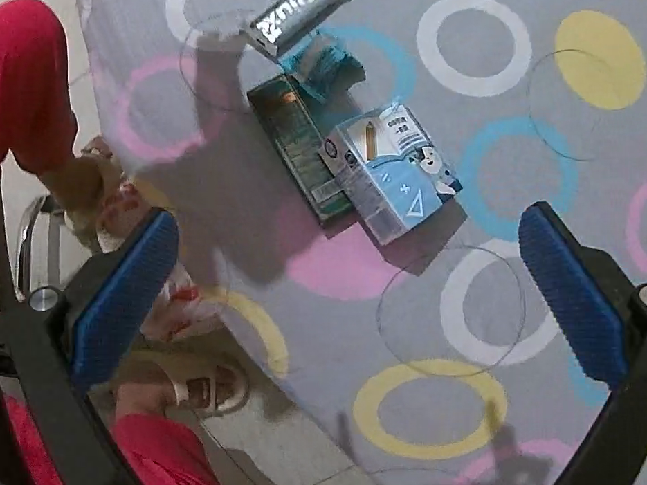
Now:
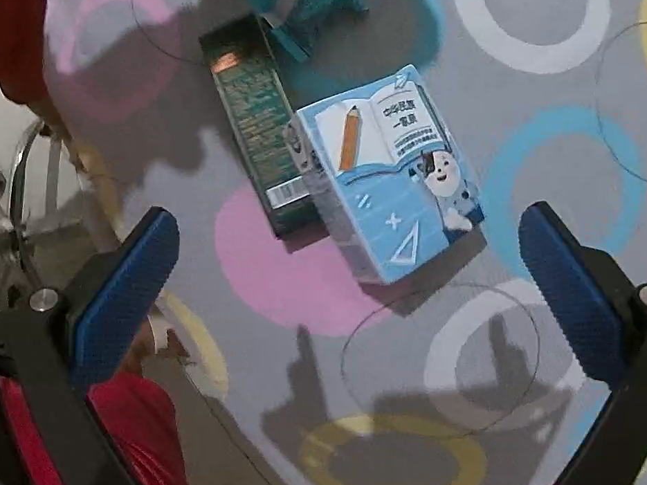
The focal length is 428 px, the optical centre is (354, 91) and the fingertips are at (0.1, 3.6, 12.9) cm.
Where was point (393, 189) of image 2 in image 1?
[401, 169]
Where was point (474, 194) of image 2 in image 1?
[452, 173]
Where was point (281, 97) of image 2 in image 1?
[313, 128]
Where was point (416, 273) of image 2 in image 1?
[424, 226]
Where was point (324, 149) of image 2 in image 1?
[355, 147]
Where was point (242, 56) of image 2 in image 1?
[281, 103]
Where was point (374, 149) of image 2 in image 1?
[385, 146]
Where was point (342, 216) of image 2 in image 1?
[371, 192]
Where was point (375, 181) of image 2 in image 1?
[390, 165]
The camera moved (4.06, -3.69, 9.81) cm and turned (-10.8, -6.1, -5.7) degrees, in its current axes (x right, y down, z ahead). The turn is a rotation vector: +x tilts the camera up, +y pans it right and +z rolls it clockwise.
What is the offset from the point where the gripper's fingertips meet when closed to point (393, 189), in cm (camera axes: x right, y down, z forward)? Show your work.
In image 1: (401, 169)
Lens distortion: small
Corrected for the turn = (401, 169) rotated by (10.8, 6.1, 5.7) degrees = (443, 95)
Disparity in y = 95 - 189 = -94 px
Pixels from centre = 95 - 91 = 4 px
Depth = (focal length * move down - pixels from centre * move ahead) / disparity = (428 * (-3.69) - 4 * 9.81) / (-94) = (-1579.32 - 39.24) / (-94) = -1618.56 / (-94) = 17.2 cm
Right of the camera = (x - centre x) * depth / focal length = (393 - 354) * 17.2 / 428 = 1.6 cm
Down from the camera = (y - centre y) * depth / focal length = (189 - 91) * 17.2 / 428 = 3.9 cm
From the fingertips = (right, down, depth) - fingertips = (1.6, 3.9, 17.2) - (0.1, 3.6, 12.9) = (1.5, 0.3, 4.3) cm
Between the fingers? no
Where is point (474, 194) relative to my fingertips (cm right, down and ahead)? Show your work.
In image 1: (452, 173)
Lens distortion: small
Corrected for the turn = (452, 173) rotated by (10.8, 6.1, 5.7) degrees = (494, 104)
Disparity in y = 104 - 194 = -90 px
Pixels from centre = 104 - 91 = 13 px
Depth = (focal length * move down - pixels from centre * move ahead) / disparity = (428 * (-3.69) - 13 * 9.81) / (-90) = (-1579.32 - 127.53) / (-90) = -1706.85 / (-90) = 19.0 cm
Right of the camera ~ 5.6 cm
Down from the camera ~ 4.8 cm
From the fingertips = (right, down, depth) - fingertips = (5.6, 4.8, 19.0) - (0.1, 3.6, 12.9) = (5.5, 1.2, 6.1) cm
Between the fingers? no
